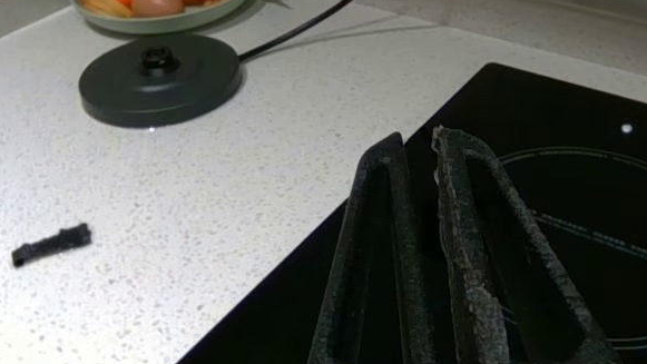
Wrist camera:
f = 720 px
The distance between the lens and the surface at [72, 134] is 600mm.
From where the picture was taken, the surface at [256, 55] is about 682mm away.
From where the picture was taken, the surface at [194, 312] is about 437mm away.
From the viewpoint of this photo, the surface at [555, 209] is 473mm away.
